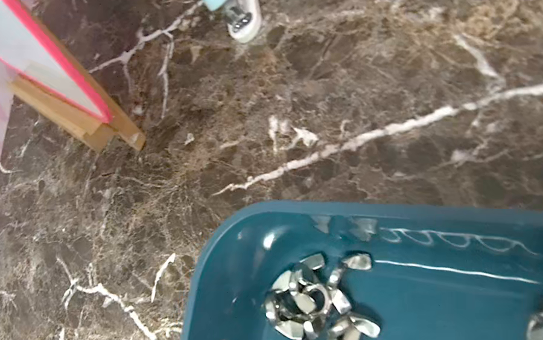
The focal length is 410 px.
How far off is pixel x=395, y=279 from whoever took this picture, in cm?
About 21.9 centimetres from the camera.
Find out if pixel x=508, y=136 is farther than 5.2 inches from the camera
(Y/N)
Y
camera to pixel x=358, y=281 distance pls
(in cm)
Looks like 22.9 centimetres.
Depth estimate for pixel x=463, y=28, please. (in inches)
It's roughly 9.4 inches from the lens.
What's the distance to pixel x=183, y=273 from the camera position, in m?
0.311 metres from the camera.
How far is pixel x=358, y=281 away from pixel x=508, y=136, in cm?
The distance is about 10.3 centimetres.
